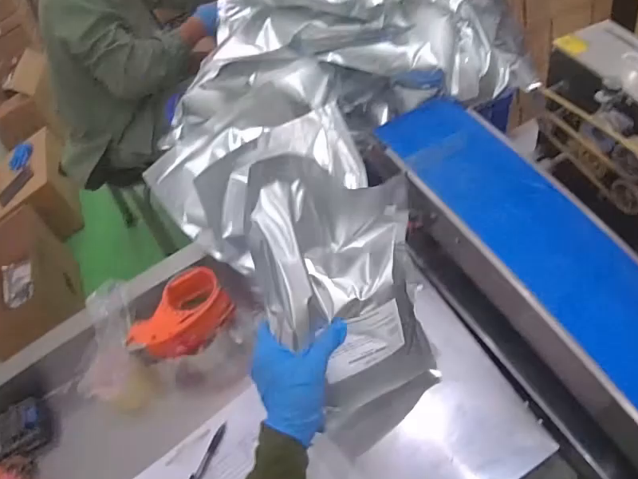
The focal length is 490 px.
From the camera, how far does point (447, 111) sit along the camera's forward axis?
27.36 inches

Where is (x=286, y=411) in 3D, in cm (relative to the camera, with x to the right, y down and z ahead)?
(-3.5, 16.6, 45.9)

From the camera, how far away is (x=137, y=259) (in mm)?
1598

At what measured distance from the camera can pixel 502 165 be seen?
60.7 centimetres

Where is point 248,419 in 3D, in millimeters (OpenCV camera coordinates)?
(-102, 241, 631)

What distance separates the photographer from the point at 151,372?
0.723 metres

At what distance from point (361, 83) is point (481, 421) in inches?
21.81

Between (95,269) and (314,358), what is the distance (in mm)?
1411

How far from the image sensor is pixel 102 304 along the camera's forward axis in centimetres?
65.0

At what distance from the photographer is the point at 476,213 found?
584 mm

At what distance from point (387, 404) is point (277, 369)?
0.664 feet

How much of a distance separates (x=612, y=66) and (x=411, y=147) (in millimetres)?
295

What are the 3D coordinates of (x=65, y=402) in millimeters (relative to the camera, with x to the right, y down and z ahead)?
(-444, 269, 729)

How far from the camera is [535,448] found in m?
0.537

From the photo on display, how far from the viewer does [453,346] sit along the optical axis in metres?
0.646

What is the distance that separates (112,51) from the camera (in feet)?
3.043
